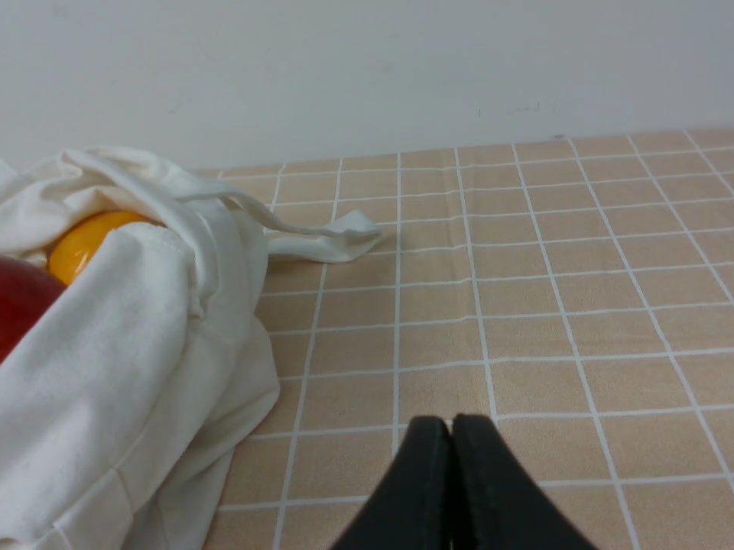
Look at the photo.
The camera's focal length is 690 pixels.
Question: i need the depth for the spot at (654, 367)
[centimeters] Reply in plain English.
Answer: Seen from the camera, the spot at (654, 367) lies at a depth of 34.3 centimeters.

Question: the depth at the spot at (238, 507), in centimeters? Reply in plain English.
Answer: The estimated depth of the spot at (238, 507) from the camera is 29.9 centimeters.

Question: Please give distance of the spot at (69, 295) from the spot at (151, 344). [centimeters] Reply in plain English.
Answer: The segment joining the spot at (69, 295) and the spot at (151, 344) has a length of 3.0 centimeters.

Question: From the camera's point of view, which is nearer: the spot at (407, 50) or the spot at (69, 295)? Reply in plain English.
Answer: Looking at the spot at (407, 50) and the spot at (69, 295), the camera sits closer to the spot at (69, 295).

Question: From the camera's point of view, is the spot at (280, 345) or the spot at (151, 344) farther away? Reply in plain English.
Answer: From the camera's viewpoint, the farther of the spot at (151, 344) and the spot at (280, 345) is the spot at (280, 345).

